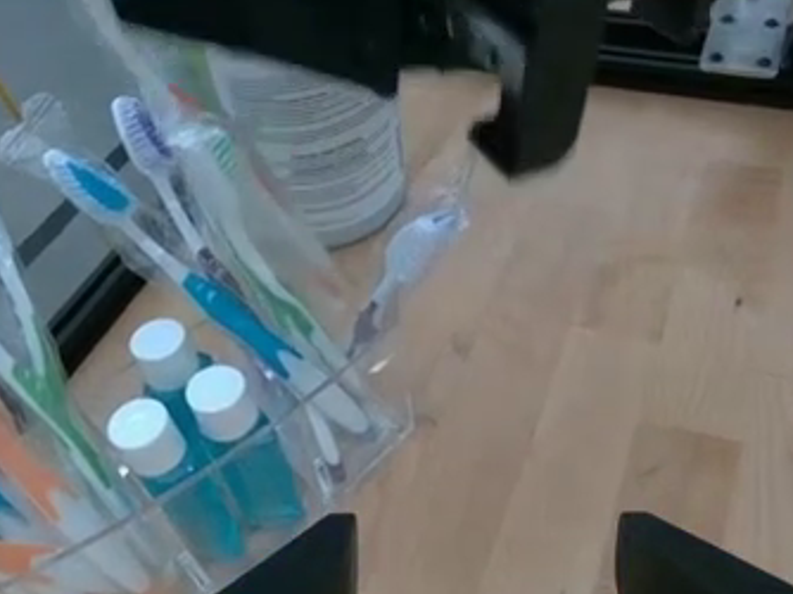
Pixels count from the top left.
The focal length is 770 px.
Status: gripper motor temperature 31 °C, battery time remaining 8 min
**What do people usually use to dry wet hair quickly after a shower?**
A hair dryer

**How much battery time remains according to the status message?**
The battery has 8 minutes remaining.

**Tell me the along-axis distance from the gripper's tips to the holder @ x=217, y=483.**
I'd say 0.174 m.

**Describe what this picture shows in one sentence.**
A clear plastic organizer holding wrapped toothbrushes and small bottles of blue-green liquid sits on a wooden surface, with a white container behind it and black gripper parts at the edges of the view.

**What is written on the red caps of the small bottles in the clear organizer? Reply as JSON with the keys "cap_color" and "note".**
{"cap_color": "white", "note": "The caps are white, not red, and no writing is visible on them."}

